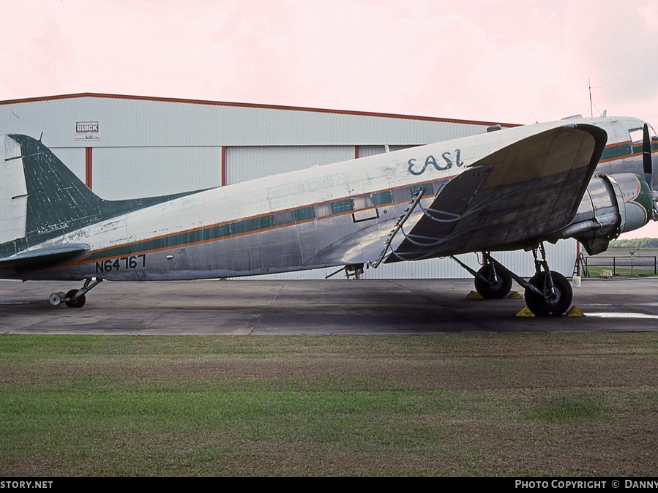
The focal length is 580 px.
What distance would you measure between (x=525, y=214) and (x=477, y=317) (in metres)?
2.54

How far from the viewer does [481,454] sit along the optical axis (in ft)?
14.3

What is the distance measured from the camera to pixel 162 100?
93.4ft

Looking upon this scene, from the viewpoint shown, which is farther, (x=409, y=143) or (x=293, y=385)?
(x=409, y=143)

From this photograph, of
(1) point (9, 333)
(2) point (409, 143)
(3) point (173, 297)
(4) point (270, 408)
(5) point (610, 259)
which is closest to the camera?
(4) point (270, 408)

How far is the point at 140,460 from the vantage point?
14.0 feet

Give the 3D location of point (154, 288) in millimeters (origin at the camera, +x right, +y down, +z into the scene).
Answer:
(-6746, 1630, 22327)

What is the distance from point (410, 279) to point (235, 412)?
23063mm

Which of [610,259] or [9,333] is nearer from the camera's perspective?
[9,333]

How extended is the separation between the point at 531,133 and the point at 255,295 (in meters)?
10.2

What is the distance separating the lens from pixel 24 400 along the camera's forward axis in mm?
5959

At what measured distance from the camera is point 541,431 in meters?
4.86

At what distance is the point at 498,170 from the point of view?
10065mm

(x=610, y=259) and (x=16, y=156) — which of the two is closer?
(x=16, y=156)

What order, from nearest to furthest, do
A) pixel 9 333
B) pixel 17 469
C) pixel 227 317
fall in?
pixel 17 469, pixel 9 333, pixel 227 317

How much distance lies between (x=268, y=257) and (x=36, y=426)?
8215mm

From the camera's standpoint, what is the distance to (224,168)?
28289 mm

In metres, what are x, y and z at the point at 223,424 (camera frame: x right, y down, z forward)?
(-0.94, 1.59, 5.13)

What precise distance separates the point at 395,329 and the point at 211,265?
4760mm

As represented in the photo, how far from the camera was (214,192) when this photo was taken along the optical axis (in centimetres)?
1380

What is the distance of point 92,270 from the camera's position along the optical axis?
13736mm

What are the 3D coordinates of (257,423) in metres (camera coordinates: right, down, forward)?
(-0.64, 1.59, 5.17)

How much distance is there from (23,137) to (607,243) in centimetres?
1409
